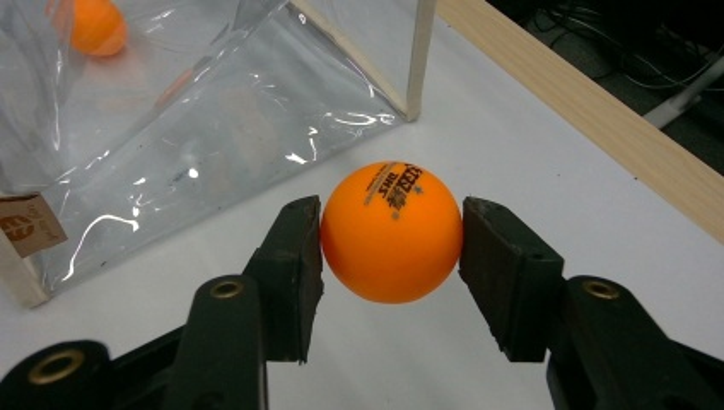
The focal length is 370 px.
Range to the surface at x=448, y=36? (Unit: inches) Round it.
roughly 13 in
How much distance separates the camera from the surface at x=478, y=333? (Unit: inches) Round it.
roughly 8 in
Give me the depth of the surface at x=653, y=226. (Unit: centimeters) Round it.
roughly 24 cm
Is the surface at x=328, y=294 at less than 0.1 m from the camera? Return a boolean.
false
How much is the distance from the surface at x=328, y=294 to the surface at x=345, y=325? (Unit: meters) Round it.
roughly 0.02 m
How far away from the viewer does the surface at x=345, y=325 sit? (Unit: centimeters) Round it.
roughly 19 cm
